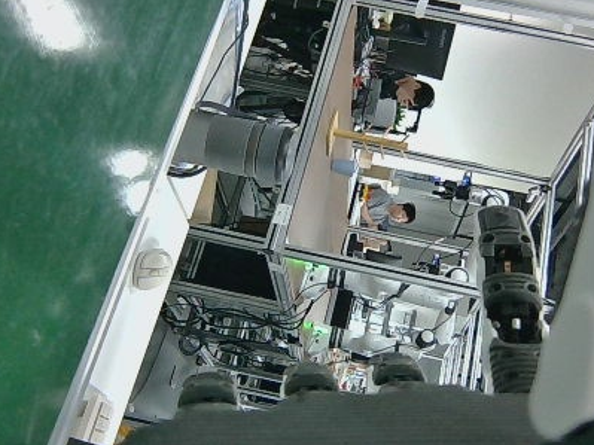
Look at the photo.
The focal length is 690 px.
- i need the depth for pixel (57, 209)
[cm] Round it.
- ~21 centimetres
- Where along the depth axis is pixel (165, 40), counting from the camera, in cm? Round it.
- ~27 centimetres
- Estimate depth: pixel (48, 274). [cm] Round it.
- ~22 centimetres
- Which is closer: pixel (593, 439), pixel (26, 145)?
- pixel (593, 439)
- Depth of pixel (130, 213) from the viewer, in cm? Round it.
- ~28 centimetres
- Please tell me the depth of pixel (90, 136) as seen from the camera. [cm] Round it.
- ~22 centimetres
